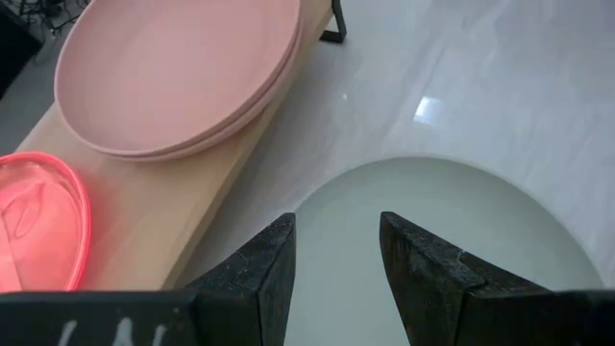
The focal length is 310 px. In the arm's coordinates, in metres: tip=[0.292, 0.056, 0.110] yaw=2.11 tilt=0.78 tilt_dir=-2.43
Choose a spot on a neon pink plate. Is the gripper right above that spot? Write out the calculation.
Neon pink plate: at (45, 224)
Where the gripper would land: (353, 271)
Error right in the image ≈ -0.224 m
Error up in the image ≈ 0.034 m
Image right, in the arm's axes = (cos(yaw), sin(yaw)) = (cos(2.11), sin(2.11)) = (-0.513, 0.858)
Image up, in the arm's axes = (-sin(yaw), cos(yaw)) = (-0.858, -0.513)
Move = error right × image right + error up × image up = -0.224 × (-0.513, 0.858) + 0.034 × (-0.858, -0.513) = (0.086, -0.210) m
Goal = tip + move = (0.292, 0.056) + (0.086, -0.210) = (0.378, -0.154) m
Distance to move = √(0.086² + (-0.210)²) = 0.227 m
Lined up (within 0.02 m)? 0.227 ≥ 0.02, so no
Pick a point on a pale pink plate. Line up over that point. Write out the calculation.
Pale pink plate: at (169, 63)
Where the gripper would land: (353, 271)
Error right in the image ≈ -0.144 m
Error up in the image ≈ 0.170 m
Image right, in the arm's axes = (cos(yaw), sin(yaw)) = (cos(2.11), sin(2.11)) = (-0.513, 0.858)
Image up, in the arm's axes = (-sin(yaw), cos(yaw)) = (-0.858, -0.513)
Move = error right × image right + error up × image up = -0.144 × (-0.513, 0.858) + 0.170 × (-0.858, -0.513) = (-0.072, -0.211) m
Goal = tip + move = (0.292, 0.056) + (-0.072, -0.211) = (0.220, -0.155) m
Distance to move = √((-0.072)² + (-0.211)²) = 0.223 m
Lined up already (within 0.02 m)? 0.223 ≥ 0.02, so no
